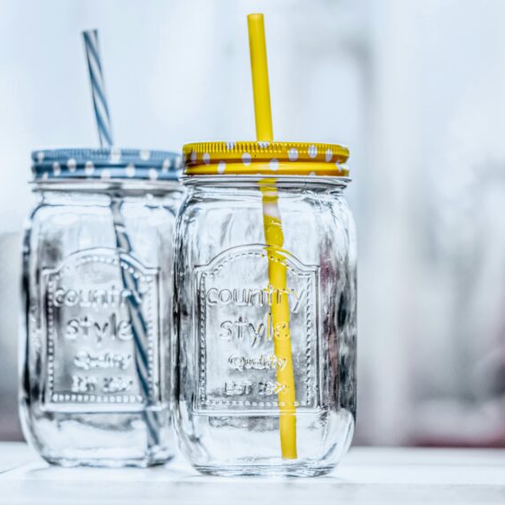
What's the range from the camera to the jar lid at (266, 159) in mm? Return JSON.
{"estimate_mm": 667}

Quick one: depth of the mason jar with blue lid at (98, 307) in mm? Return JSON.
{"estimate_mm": 707}

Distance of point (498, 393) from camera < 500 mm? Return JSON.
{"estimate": false}

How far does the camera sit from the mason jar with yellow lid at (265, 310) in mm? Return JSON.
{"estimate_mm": 678}

